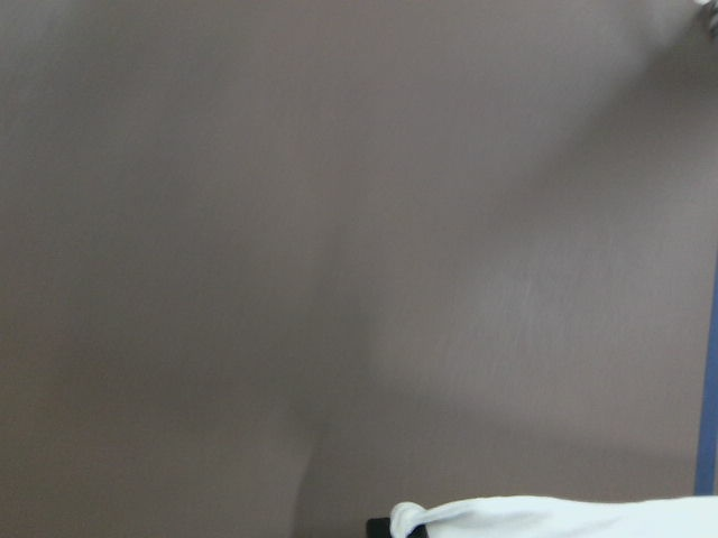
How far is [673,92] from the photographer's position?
303 millimetres

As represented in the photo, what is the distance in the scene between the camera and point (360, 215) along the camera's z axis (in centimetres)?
24.1

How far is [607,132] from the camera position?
0.285m

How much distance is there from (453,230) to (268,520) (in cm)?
14.8

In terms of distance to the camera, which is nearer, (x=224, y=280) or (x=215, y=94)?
(x=224, y=280)

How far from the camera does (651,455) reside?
23.6 centimetres

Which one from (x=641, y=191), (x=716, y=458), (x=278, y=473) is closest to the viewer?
(x=278, y=473)

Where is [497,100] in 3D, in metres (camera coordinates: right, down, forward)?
(0.073, -0.091, 0.276)

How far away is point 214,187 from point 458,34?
0.158 meters

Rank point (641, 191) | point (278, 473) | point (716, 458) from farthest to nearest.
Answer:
point (641, 191)
point (716, 458)
point (278, 473)

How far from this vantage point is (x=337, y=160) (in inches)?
9.73

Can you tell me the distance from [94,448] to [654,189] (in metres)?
0.292

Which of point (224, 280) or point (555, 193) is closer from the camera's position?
point (224, 280)

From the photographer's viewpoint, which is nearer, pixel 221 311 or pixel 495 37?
pixel 221 311

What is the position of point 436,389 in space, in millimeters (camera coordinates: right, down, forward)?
(33, 51, 225)

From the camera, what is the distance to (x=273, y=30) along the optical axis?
260 millimetres

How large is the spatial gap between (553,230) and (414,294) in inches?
3.23

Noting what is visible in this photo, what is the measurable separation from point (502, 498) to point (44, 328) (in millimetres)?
193

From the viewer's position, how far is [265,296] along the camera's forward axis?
0.222 metres

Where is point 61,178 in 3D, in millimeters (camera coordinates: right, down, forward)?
(-125, -39, 219)

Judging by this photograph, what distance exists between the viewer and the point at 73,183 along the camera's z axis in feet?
0.719

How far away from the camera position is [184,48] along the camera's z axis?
24.8 cm

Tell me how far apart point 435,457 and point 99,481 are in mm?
129
